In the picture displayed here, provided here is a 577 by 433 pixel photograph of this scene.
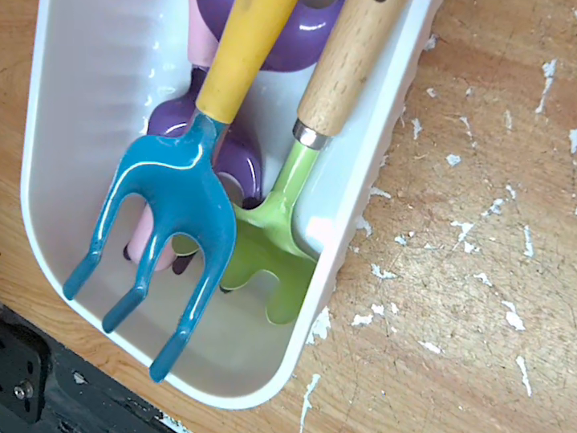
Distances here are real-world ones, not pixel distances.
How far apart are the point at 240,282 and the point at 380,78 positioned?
0.379 feet

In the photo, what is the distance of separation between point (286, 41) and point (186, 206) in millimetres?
84

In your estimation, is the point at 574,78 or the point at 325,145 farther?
the point at 325,145

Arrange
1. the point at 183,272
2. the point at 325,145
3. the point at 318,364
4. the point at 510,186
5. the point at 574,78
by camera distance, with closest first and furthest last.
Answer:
the point at 574,78, the point at 510,186, the point at 325,145, the point at 183,272, the point at 318,364

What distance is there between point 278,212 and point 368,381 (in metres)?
0.098

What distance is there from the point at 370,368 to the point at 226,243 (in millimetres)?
105

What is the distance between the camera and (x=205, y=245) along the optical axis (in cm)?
25.5

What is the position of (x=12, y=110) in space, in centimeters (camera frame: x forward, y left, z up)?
(37.8, 18.1, 6.7)

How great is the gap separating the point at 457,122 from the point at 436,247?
57 millimetres

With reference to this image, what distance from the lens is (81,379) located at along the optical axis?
42.3 cm

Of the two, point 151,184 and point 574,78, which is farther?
point 151,184

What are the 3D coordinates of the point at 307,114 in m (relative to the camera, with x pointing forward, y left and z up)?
(0.243, -0.010, 0.044)

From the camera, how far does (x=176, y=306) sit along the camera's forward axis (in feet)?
0.932

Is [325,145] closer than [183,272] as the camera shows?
Yes

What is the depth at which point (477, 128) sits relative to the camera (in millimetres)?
229

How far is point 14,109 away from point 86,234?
12.8 cm

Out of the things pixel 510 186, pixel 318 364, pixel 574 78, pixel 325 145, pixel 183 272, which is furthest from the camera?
pixel 318 364

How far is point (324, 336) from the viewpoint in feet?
0.986

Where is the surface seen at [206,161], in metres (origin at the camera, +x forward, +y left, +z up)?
(0.245, 0.035, 0.023)

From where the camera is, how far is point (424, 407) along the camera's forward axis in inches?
11.03

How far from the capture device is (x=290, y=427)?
1.082 ft

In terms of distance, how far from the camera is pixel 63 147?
289mm

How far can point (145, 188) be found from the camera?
263 millimetres
